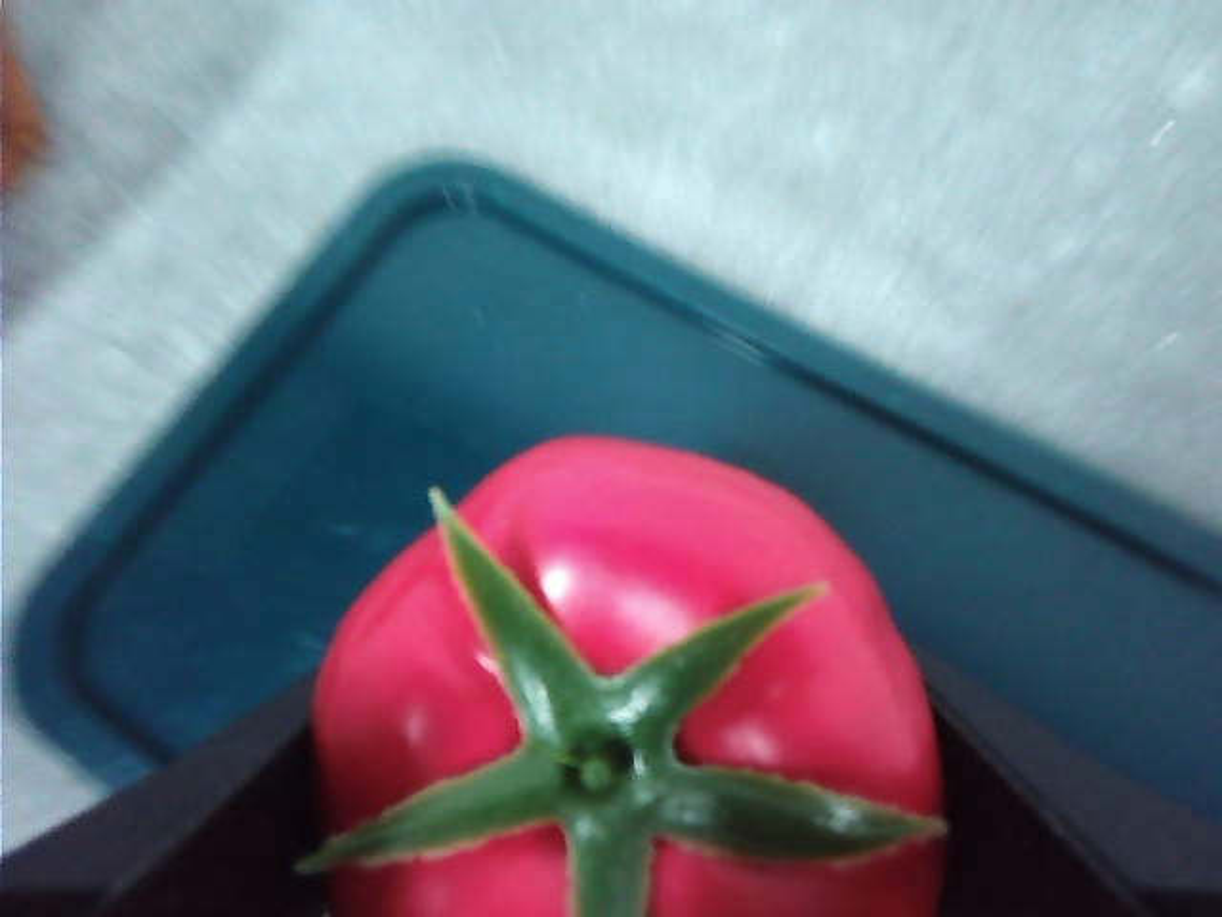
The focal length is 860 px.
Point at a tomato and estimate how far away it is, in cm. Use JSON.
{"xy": [638, 543], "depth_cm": 8.4}
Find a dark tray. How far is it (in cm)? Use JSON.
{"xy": [472, 323], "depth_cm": 20.8}
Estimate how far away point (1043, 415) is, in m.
0.193
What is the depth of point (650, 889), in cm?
7.3
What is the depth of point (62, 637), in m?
0.184
